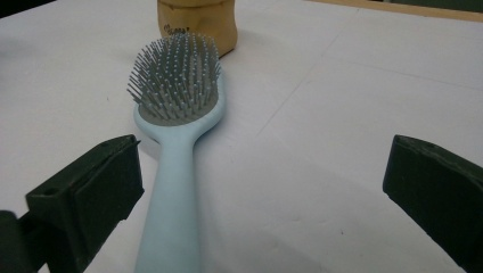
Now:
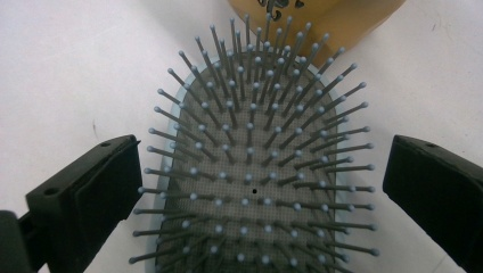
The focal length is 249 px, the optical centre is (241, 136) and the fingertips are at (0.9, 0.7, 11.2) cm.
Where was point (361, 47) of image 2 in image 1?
[236, 51]
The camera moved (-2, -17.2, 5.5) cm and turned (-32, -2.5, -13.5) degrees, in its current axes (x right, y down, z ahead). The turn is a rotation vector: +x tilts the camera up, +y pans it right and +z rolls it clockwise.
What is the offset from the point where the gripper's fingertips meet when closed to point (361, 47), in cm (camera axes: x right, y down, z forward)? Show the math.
In image 1: (236, 51)
Lens distortion: small
Corrected for the turn = (236, 51) rotated by (32, 2.5, 13.5) degrees = (300, -165)
Disparity in y = -165 - 47 = -212 px
Pixels from centre = -165 - 136 = -301 px
Depth = (focal length × move down - pixels from centre × move ahead) / disparity = (249 × (-17.2) - (-301) × 5.5) / (-212) = (-4282.8 - (-1655.5)) / (-212) = -2627.3 / (-212) = 12.4 cm
Right of the camera = (x - centre x) × depth / focal length = (361 - 241) × 12.4 / 249 = 6.0 cm
Down from the camera = (y - centre y) × depth / focal length = (47 - 136) × 12.4 / 249 = -4.4 cm
From the fingertips = (right, down, depth) - fingertips = (6.0, -4.4, 12.4) - (0.9, 0.7, 11.2) = (5.1, -5.1, 1.2) cm
Would the fingertips close on that exact spot? no
